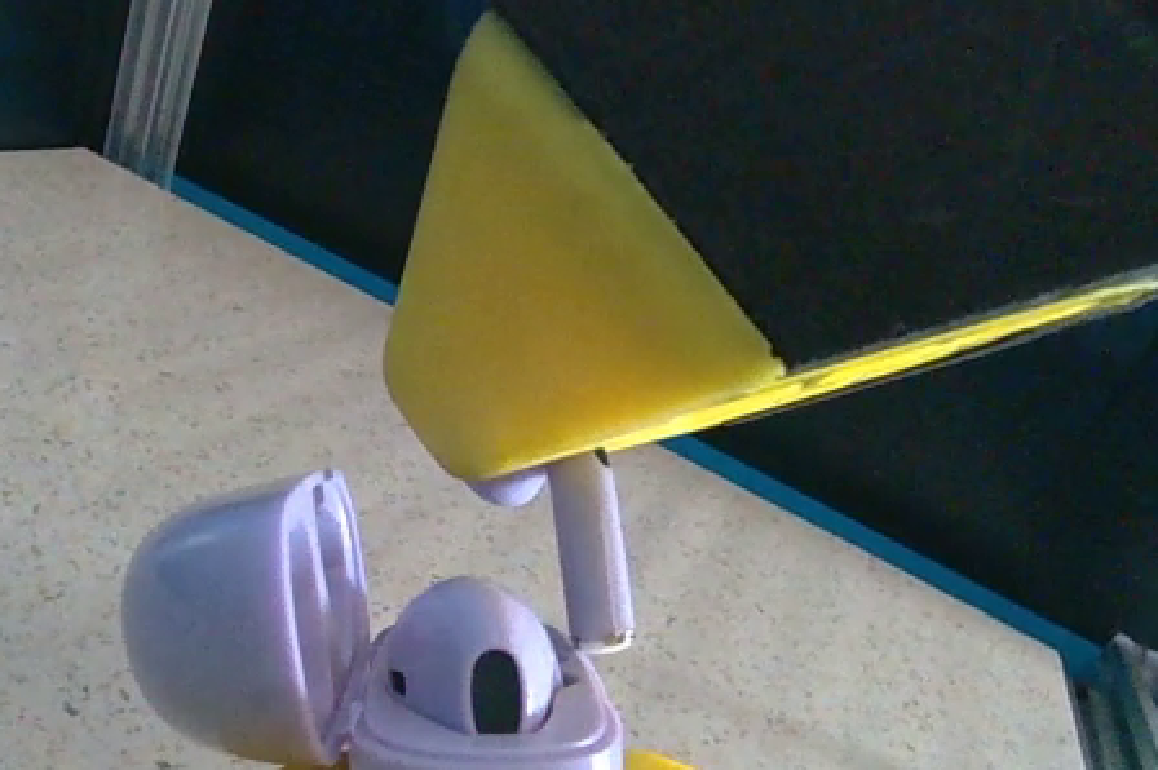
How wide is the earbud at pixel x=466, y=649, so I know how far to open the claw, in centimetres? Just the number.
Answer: 1.2
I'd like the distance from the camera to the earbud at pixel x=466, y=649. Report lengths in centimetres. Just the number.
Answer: 7.0
